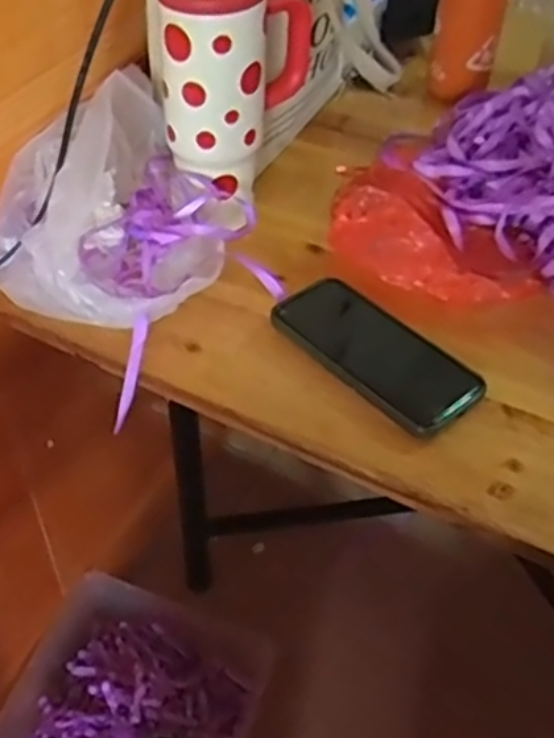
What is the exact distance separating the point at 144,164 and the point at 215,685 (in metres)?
0.76

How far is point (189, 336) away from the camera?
64.6 cm

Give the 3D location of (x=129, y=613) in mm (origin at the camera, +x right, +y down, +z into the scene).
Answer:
(-219, 363, 1160)

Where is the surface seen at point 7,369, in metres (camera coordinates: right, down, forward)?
(-0.270, 0.001, 0.767)

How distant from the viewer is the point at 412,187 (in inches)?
28.87

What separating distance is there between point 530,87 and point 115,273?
43.8 centimetres

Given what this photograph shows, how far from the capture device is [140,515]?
123.9 centimetres

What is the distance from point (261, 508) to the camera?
4.396 ft

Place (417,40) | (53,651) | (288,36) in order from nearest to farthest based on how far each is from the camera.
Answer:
(288,36)
(417,40)
(53,651)

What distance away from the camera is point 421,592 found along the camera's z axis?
1.44 m

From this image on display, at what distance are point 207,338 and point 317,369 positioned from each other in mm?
95

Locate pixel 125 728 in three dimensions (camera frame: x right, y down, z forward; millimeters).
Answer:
(-200, 472, 1030)

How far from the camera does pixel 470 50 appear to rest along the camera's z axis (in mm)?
872

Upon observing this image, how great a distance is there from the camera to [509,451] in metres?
0.57

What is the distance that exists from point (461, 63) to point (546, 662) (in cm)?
103.7

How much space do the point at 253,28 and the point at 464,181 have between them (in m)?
0.25

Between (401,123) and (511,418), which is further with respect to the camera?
(401,123)

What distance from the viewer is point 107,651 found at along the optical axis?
1132 millimetres

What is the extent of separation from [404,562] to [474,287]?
0.86 metres

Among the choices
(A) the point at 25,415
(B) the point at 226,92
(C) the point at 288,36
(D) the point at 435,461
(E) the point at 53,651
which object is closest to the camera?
(D) the point at 435,461

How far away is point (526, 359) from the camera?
638 mm

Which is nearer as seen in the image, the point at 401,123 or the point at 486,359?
the point at 486,359

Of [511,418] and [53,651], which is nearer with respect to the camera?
[511,418]
